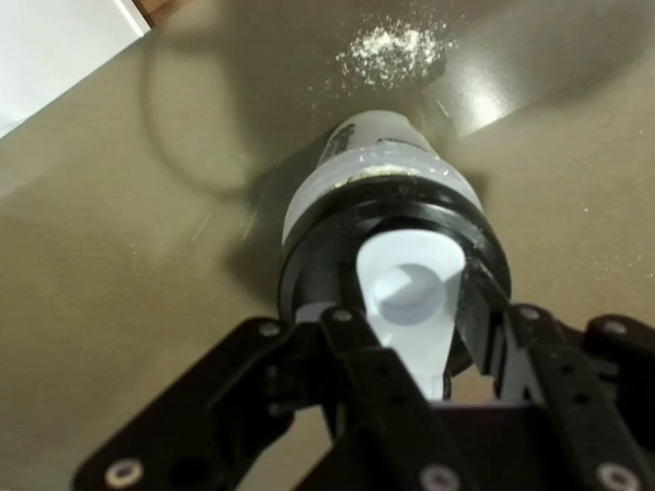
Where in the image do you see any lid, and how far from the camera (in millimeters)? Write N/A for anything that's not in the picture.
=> (323,262), 180mm
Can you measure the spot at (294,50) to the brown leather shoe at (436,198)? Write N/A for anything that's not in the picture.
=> N/A
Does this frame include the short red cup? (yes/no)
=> no
